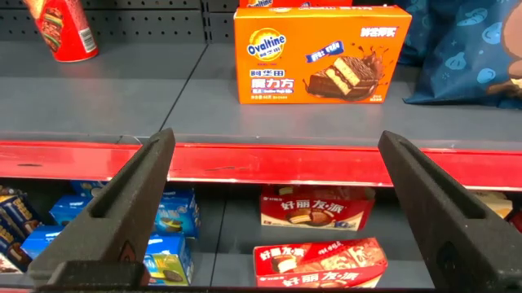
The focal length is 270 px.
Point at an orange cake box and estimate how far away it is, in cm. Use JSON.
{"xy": [320, 54], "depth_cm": 27.8}
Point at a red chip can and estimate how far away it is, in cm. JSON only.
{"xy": [64, 28], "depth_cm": 39.2}
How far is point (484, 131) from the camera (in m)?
0.270
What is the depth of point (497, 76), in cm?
27.0
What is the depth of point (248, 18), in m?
0.256
